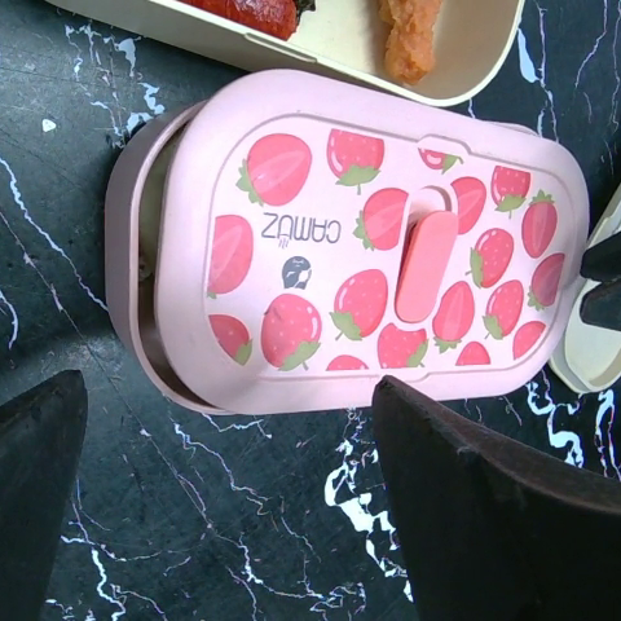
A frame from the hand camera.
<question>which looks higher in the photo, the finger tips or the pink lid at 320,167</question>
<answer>the pink lid at 320,167</answer>
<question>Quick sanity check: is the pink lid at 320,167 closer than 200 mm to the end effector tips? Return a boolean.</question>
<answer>true</answer>
